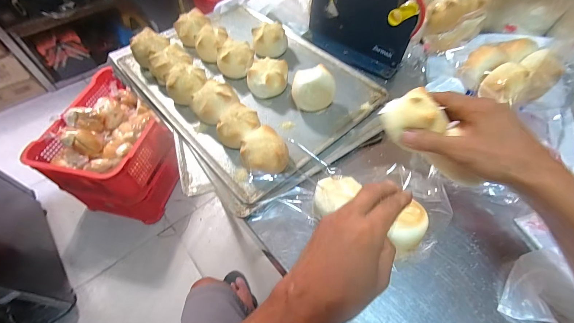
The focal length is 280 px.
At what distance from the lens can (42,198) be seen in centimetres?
116.3

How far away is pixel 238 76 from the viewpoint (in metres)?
0.52

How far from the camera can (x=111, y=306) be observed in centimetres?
97.3

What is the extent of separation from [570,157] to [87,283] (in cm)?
134.8

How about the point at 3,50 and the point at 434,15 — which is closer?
the point at 434,15

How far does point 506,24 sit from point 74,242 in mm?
1471

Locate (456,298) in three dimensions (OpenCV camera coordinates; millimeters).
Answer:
(198, 160, 325)

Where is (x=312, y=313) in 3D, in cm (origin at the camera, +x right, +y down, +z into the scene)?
(2.1, 12.2, 22.4)

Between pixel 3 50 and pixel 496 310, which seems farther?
pixel 3 50

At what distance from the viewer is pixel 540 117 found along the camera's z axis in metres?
0.46

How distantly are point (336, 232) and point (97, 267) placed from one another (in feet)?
3.68

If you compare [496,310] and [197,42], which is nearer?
[496,310]

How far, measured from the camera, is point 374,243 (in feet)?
0.76

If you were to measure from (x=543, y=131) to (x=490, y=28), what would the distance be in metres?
0.26

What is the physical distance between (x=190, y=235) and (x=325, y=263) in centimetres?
100.3

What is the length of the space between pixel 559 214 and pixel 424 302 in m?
0.16

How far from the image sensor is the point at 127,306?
3.227ft

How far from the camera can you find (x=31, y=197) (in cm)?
108.5

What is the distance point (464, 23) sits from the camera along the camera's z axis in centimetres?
52.3

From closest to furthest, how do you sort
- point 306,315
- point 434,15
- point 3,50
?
1. point 306,315
2. point 434,15
3. point 3,50

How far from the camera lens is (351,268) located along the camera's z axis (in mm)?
227

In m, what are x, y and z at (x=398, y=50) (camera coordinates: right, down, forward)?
(0.211, -0.211, 0.523)

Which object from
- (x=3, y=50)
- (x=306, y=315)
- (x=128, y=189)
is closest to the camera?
(x=306, y=315)
